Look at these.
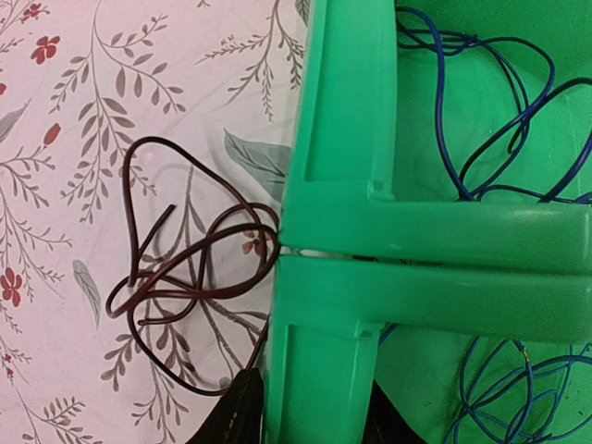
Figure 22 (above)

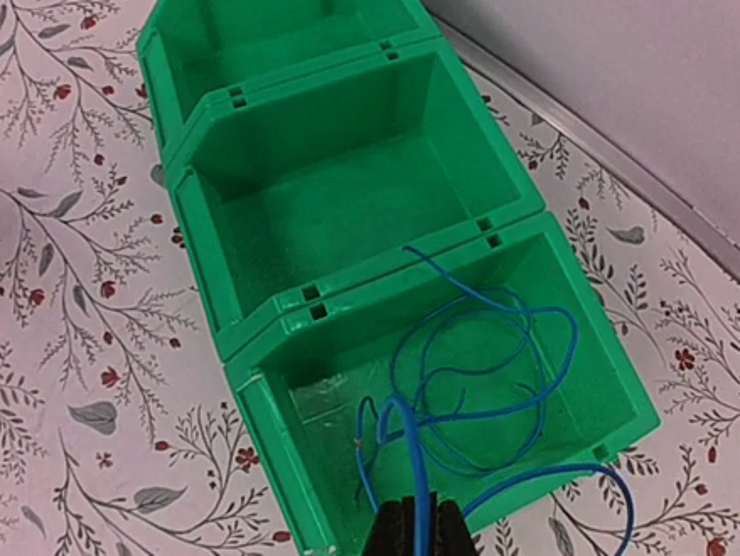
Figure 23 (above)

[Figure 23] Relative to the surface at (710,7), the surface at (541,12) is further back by 0.10 m.
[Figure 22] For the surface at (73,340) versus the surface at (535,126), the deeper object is the surface at (535,126).
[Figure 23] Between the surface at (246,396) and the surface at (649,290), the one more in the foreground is the surface at (246,396).
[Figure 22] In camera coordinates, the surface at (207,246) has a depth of 0.10 m.
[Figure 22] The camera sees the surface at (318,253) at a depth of 0.07 m.
